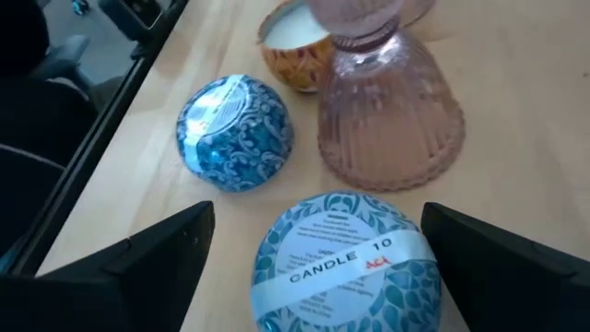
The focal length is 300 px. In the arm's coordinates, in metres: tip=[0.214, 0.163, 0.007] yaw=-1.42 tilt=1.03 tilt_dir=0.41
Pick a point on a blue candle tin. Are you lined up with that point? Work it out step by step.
Blue candle tin: pixel (343, 264)
Where the gripper would land, going straight down: (323, 216)
Gap right in the image ≈ 0.010 m
Gap up in the image ≈ -0.023 m
Image right, in the arm's axes = (cos(yaw), sin(yaw)) = (cos(-1.42), sin(-1.42)) = (0.150, -0.989)
Image up, in the arm's axes = (-sin(yaw), cos(yaw)) = (0.989, 0.150)
Move = gap right × image right + gap up × image up = 0.010 × (0.150, -0.989) + (-0.023) × (0.989, 0.150) = (-0.021, -0.013) m
Target = tip + move = (0.214, 0.163) + (-0.021, -0.013) = (0.193, 0.150) m
Length of the move = √((-0.021)² + (-0.013)²) = 0.025 m
Lined up (within 0.02 m)? 0.025 ≥ 0.02, so no
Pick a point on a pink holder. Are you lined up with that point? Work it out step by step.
Pink holder: pixel (390, 105)
Where the gripper would land, going straight down: (323, 216)
Gap right in the image ≈ 0.031 m
Gap up in the image ≈ 0.038 m
Image right, in the arm's axes = (cos(yaw), sin(yaw)) = (cos(-1.42), sin(-1.42)) = (0.150, -0.989)
Image up, in the arm's axes = (-sin(yaw), cos(yaw)) = (0.989, 0.150)
Move = gap right × image right + gap up × image up = 0.031 × (0.150, -0.989) + 0.038 × (0.989, 0.150) = (0.042, -0.025) m
Target = tip + move = (0.214, 0.163) + (0.042, -0.025) = (0.256, 0.138) m
Length of the move = √(0.042² + (-0.025)²) = 0.049 m
Lined up (within 0.02 m)? 0.049 ≥ 0.02, so no
